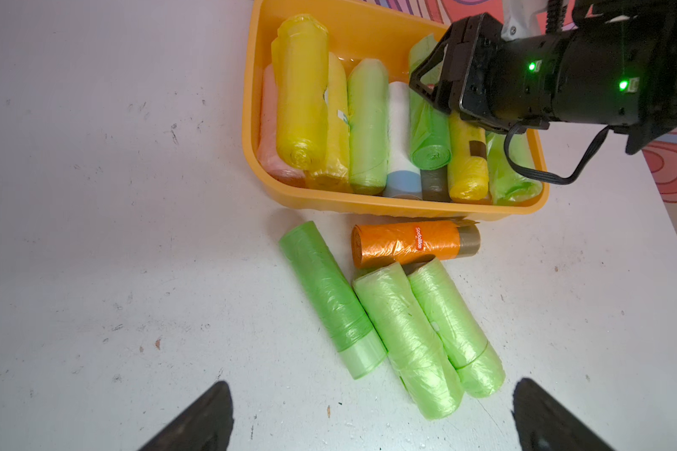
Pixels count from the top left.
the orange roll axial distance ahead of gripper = 8.0 inches
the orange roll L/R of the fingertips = Right
